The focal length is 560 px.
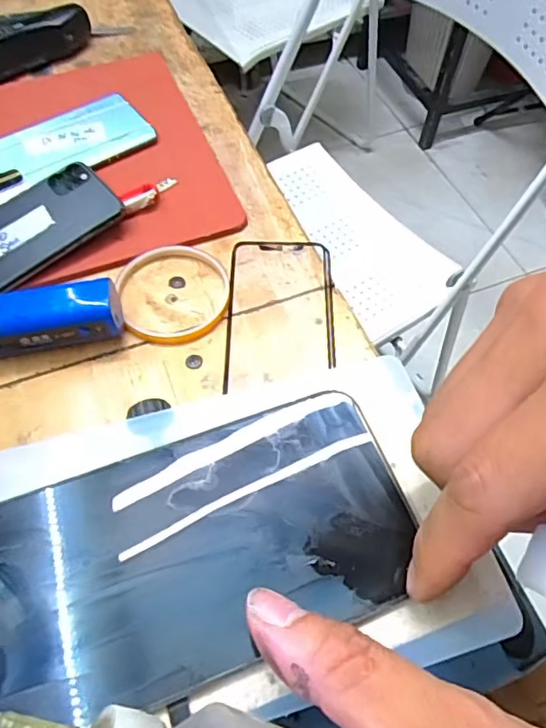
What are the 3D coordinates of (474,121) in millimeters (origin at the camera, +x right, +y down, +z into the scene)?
(569, -686, 1573)

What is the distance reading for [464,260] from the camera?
4.587 feet

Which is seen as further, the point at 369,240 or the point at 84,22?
the point at 369,240

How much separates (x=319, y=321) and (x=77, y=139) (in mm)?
258

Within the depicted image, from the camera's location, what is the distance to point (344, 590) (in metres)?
0.17

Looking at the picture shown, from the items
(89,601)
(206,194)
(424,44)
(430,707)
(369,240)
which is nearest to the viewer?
(430,707)

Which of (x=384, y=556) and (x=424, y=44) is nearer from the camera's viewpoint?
(x=384, y=556)

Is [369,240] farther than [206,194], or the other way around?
[369,240]

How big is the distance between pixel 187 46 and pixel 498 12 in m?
0.35

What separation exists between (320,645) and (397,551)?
46 mm

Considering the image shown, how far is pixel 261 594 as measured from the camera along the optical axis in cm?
16.5

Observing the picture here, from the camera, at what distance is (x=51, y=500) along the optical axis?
0.19 metres

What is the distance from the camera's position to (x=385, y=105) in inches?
63.21

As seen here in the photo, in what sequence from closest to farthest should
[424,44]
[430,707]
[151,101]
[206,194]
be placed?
[430,707]
[206,194]
[151,101]
[424,44]

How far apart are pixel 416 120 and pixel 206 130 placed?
1.26 m

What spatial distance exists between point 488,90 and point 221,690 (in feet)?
5.35

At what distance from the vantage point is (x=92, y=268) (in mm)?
407

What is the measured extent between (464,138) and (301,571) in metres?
1.63

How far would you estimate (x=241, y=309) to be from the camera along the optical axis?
0.40m

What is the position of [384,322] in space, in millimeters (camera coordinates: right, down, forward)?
(153, -57, 762)

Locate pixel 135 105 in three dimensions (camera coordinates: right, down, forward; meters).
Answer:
(-0.124, -0.233, 0.501)

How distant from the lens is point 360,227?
0.85 m

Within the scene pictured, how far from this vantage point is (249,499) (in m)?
0.19
